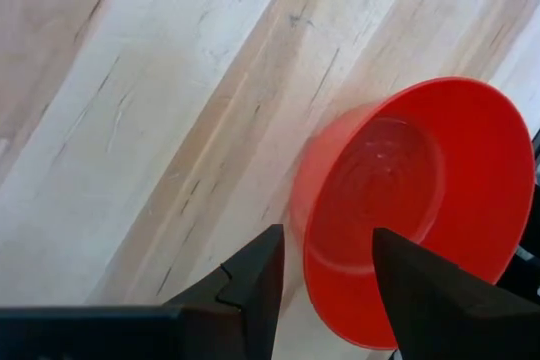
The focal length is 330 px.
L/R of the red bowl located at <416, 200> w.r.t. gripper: right
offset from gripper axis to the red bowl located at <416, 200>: right 6.0 centimeters, then down 2.2 centimeters
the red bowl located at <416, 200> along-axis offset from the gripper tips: 8.5 centimeters
